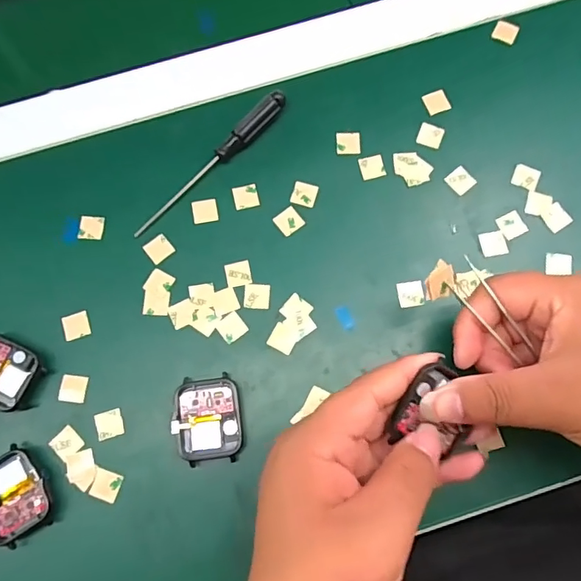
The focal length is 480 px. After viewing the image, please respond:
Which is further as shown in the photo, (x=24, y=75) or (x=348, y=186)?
(x=24, y=75)

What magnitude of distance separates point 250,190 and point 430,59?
15.7 centimetres

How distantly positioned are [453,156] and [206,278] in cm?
18.1

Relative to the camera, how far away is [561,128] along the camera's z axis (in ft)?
1.061

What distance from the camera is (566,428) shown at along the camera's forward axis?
21.1cm

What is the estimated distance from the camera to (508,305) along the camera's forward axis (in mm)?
240

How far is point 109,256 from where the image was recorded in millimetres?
309

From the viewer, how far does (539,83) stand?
0.333 metres

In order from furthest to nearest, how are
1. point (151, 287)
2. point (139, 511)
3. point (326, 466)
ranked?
1. point (151, 287)
2. point (139, 511)
3. point (326, 466)

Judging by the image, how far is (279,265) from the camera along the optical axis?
30.5cm

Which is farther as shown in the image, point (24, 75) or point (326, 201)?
point (24, 75)

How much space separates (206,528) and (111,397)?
0.094 metres

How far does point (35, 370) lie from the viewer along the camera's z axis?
28.6 cm

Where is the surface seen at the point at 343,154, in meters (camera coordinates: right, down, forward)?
(0.035, -0.091, 0.323)

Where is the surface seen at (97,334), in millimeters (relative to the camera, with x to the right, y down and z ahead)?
(-119, 27, 298)

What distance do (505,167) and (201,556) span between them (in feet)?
0.989

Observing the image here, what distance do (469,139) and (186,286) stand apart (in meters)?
0.211

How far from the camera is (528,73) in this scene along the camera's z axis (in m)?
0.335

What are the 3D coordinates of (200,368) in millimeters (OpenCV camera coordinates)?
(-54, 47, 290)

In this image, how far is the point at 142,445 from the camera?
0.925ft

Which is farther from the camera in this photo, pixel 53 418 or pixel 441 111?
pixel 441 111

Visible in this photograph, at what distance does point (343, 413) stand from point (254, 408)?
0.079m

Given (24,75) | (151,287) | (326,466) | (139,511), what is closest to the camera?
(326,466)
